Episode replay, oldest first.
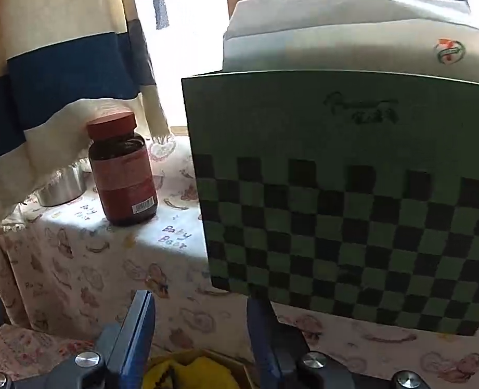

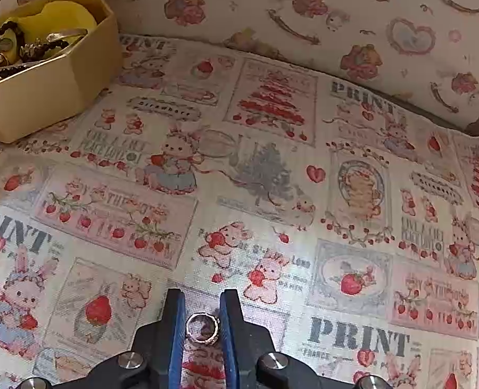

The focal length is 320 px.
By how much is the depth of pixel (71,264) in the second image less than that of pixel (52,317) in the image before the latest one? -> 28.5 centimeters
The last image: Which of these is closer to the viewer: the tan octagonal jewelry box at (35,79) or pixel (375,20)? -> the tan octagonal jewelry box at (35,79)
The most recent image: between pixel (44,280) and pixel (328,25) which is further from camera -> pixel (328,25)
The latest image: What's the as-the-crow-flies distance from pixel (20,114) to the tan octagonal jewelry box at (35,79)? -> 2.3 centimeters
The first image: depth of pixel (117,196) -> 27.7 centimeters
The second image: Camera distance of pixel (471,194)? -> 18.3 centimeters
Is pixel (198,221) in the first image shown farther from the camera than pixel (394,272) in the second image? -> yes
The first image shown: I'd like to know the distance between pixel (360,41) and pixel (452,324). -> 15.7 centimeters
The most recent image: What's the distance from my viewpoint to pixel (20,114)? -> 13.9 centimeters
